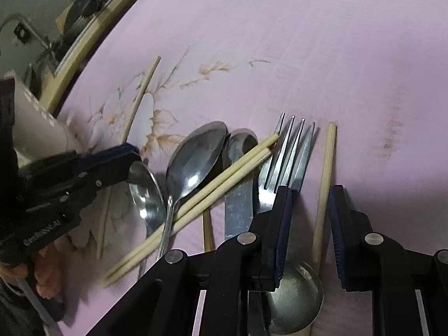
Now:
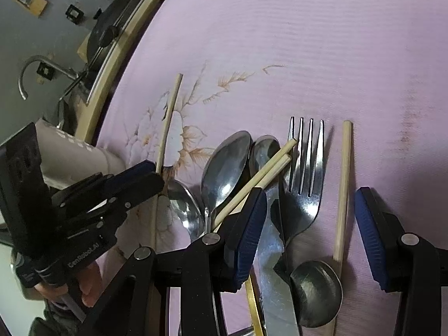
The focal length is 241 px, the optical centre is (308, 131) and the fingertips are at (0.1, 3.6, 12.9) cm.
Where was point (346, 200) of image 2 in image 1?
[326, 200]
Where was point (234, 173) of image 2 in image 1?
[203, 164]
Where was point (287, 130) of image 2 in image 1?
[272, 125]
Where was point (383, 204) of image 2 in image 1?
[352, 203]
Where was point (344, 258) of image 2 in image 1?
[322, 260]
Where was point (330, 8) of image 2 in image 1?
[325, 13]
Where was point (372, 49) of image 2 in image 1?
[361, 57]
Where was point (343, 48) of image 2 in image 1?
[332, 53]
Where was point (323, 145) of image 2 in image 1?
[308, 143]
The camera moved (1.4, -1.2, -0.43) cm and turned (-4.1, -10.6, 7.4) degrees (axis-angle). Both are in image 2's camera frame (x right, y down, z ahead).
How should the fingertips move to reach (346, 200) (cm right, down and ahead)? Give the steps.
In image 1: (326, 200)
Lens distortion: small
Without the rotation = (326, 200) rotated by (4.1, 10.6, -7.4) degrees = (379, 178)
Disparity in x = 379 − 346 = 33 px
Pixels from centre = 379 − 308 = 71 px
Depth = (focal length × move right − pixels from centre × move ahead) ÷ disparity = (241 × 1.4 − 71 × (-0.43)) ÷ 33 = (337.4 − (-30.53)) ÷ 33 = 367.93 ÷ 33 = 11.1 cm
Right of the camera = (x − centre x) × depth ÷ focal length = (346 − 308) × 11.1 ÷ 241 = 1.8 cm
Down from the camera = (y − centre y) × depth ÷ focal length = (200 − 131) × 11.1 ÷ 241 = 3.2 cm
Offset = (right, down, depth) − fingertips = (1.8, 3.2, 11.1) − (0.1, 3.6, 12.9) = (1.7, -0.4, -1.8) cm
Would closing now pinch that exact spot? yes
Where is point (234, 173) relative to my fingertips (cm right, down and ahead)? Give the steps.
In image 1: (203, 164)
Lens distortion: too large to triangulate
Depth ≈ 14.4 cm
Right of the camera ≈ -4.6 cm
Down from the camera ≈ 2.6 cm
Offset = (right, down, depth) − fingertips = (-4.6, 2.6, 14.4) − (0.1, 3.6, 12.9) = (-4.7, -1.0, 1.5) cm
Would closing now pinch that exact spot? no
